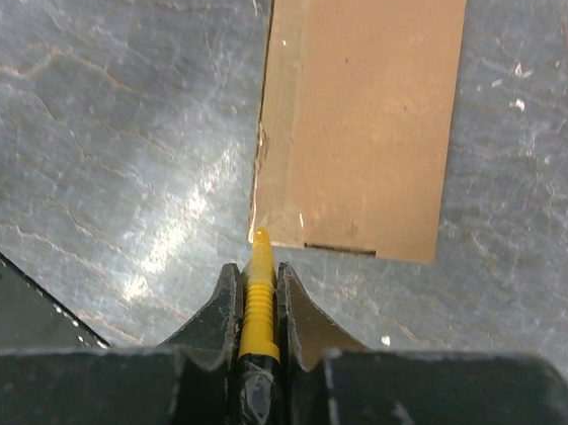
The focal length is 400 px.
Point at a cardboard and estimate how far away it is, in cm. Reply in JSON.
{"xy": [362, 57], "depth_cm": 26.8}
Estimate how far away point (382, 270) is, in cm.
30.7
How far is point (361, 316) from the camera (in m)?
0.310
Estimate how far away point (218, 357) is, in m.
0.068
